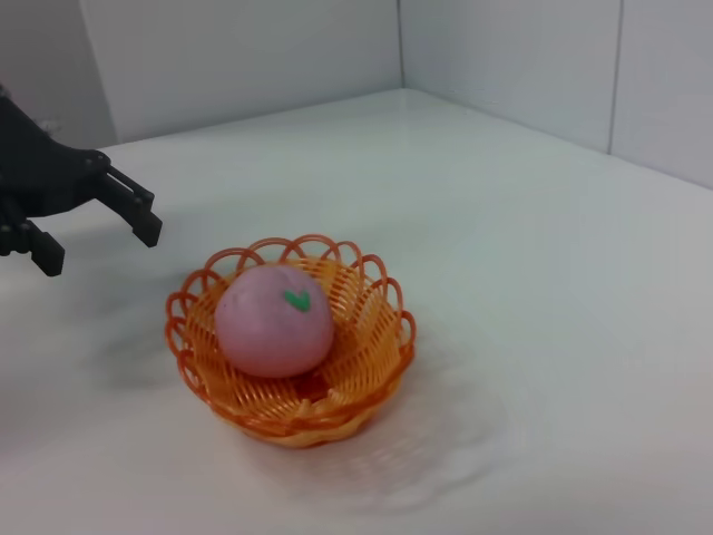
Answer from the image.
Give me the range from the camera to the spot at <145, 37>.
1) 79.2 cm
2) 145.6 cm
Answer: 1
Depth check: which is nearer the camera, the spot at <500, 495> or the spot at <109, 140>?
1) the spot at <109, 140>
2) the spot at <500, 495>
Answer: 2
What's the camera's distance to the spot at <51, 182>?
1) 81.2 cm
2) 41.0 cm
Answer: 2
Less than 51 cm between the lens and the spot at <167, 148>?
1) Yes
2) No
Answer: 2
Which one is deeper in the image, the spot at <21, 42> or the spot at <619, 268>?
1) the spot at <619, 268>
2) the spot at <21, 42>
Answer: 2
